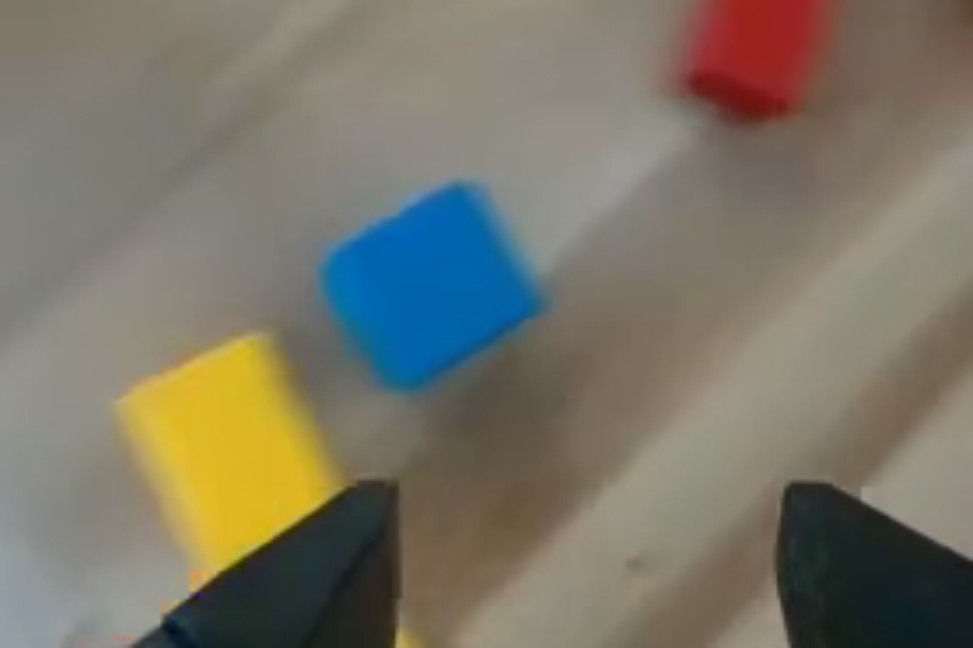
Query: Moving sideways at a steady speed, the yellow block located at <222, 432> would exit the picture quickest by heading which way, left or right?
Result: left
Query: If a robot sorting these two by position mixed up its rule and ordered them right-to-left instead of left-to-right, which comes first, the yellow block located at <222, 432> or the small blue cube located at <432, 292>?
Result: the small blue cube
Query: If the photo were a map with north at the top, would the small blue cube located at <432, 292> be north of the yellow block located at <222, 432>?
Result: yes
